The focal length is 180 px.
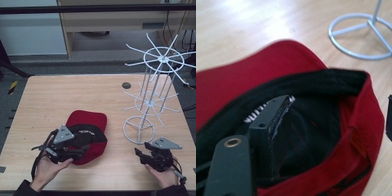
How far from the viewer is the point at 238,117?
231 mm

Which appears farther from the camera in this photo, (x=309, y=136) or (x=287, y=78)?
(x=287, y=78)

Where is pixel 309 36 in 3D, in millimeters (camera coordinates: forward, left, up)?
(333, -29, 116)

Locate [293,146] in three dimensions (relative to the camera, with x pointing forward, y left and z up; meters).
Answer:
(0.204, 0.000, -0.055)

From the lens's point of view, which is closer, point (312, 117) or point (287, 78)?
point (312, 117)

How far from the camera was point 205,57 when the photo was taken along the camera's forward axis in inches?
12.42

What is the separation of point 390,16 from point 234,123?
0.374 m

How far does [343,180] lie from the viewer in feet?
0.566

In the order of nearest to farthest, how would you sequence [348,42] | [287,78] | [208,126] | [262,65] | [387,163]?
[387,163] < [208,126] < [287,78] < [262,65] < [348,42]

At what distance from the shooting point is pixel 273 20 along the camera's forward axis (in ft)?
1.207

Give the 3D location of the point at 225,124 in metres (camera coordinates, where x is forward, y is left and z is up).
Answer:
(0.224, 0.080, -0.031)

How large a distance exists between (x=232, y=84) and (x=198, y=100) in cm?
4.7

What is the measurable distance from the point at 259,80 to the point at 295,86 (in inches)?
2.36

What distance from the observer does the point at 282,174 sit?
0.191m

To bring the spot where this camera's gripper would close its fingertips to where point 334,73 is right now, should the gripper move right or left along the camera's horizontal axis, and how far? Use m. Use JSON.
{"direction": "right", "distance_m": 0.024}

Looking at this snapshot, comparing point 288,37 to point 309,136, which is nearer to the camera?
point 309,136

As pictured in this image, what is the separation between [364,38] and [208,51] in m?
0.280

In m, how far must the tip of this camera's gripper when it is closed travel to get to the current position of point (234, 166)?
0.071

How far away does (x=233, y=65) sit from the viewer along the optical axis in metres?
0.294

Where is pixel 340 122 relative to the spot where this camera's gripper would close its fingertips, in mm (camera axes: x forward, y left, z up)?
(109, -33, -23)

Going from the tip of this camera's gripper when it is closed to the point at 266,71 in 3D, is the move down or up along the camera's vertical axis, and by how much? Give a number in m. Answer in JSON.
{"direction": "up", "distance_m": 0.048}

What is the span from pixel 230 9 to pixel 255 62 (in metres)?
0.186

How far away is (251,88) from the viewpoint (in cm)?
25.7

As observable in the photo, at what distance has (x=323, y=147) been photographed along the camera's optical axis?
0.203 meters

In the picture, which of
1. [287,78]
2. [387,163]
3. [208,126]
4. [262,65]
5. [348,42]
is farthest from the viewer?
[348,42]

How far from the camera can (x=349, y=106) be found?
222 mm

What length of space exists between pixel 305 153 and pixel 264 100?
0.089 meters
